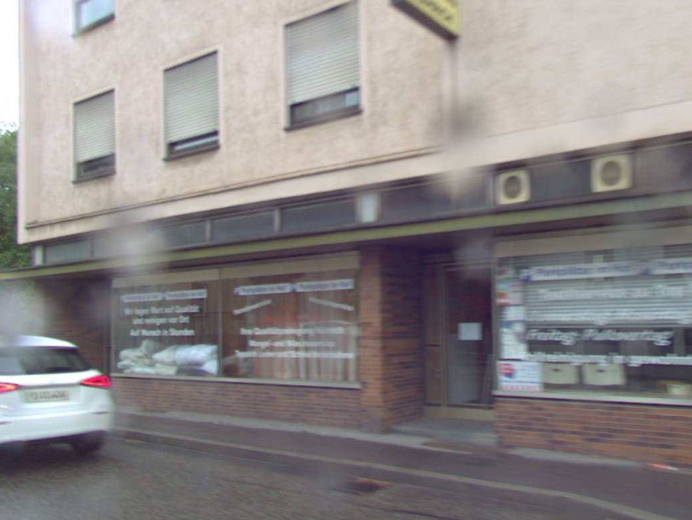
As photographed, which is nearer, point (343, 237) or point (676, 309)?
point (676, 309)

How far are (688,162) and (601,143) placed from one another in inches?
73.9

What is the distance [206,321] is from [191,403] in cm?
318

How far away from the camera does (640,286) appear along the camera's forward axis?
663cm

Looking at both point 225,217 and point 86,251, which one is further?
point 86,251

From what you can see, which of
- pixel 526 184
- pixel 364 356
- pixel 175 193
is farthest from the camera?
pixel 175 193

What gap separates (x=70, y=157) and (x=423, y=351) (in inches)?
315

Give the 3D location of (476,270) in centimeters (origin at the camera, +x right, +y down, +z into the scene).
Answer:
(205, 15, 1036)

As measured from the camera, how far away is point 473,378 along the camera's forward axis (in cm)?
975

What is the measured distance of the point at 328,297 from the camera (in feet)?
30.3

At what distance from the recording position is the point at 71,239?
42.1 feet

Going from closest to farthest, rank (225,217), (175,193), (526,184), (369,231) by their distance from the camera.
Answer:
(526,184) → (369,231) → (225,217) → (175,193)

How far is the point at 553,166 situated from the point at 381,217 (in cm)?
209

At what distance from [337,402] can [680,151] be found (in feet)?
16.8

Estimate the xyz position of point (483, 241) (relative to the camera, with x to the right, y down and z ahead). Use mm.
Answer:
(1774, -222, 8499)

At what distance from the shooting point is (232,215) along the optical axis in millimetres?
10151

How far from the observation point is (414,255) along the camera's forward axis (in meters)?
9.00

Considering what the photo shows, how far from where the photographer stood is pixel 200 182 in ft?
34.9

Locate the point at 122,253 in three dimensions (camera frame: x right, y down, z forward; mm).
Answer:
(-3558, -80, 10996)

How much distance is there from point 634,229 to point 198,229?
6778 millimetres

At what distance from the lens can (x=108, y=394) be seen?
680cm

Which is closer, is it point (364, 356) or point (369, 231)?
point (369, 231)

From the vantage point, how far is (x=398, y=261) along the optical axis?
28.5 ft
